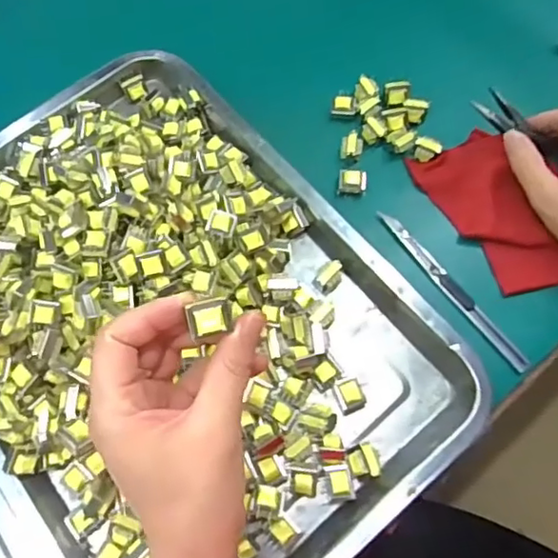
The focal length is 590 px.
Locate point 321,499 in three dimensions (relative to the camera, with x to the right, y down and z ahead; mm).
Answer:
(25, 137, 393)

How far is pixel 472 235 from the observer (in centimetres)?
44.9

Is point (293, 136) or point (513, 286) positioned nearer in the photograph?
point (513, 286)

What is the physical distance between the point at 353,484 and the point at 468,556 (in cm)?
19.2

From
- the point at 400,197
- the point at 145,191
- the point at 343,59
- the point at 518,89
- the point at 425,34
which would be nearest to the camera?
the point at 145,191

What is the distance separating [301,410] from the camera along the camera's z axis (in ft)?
1.308

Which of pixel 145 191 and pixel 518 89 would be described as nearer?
pixel 145 191

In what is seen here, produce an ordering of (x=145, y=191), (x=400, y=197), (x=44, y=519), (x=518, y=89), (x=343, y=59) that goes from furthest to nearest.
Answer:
(x=343, y=59) > (x=518, y=89) > (x=400, y=197) > (x=145, y=191) > (x=44, y=519)

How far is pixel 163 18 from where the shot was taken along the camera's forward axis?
845 millimetres

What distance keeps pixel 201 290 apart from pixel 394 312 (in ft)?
0.452

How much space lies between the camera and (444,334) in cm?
40.9

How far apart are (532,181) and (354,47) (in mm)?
491

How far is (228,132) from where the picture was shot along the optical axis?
0.459 meters

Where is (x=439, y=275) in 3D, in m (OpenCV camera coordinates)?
(0.114, -0.004, 0.441)

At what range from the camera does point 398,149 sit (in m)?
0.462

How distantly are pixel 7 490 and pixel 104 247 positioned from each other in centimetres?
16.1

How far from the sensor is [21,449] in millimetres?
361

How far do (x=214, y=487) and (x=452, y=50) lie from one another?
2.149 ft

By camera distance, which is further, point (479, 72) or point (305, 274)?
point (479, 72)

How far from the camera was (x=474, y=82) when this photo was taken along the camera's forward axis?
2.390ft

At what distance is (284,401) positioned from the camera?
0.398m

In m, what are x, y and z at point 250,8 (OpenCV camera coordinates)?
(-0.043, -0.415, 0.864)

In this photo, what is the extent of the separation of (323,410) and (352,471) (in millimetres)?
40
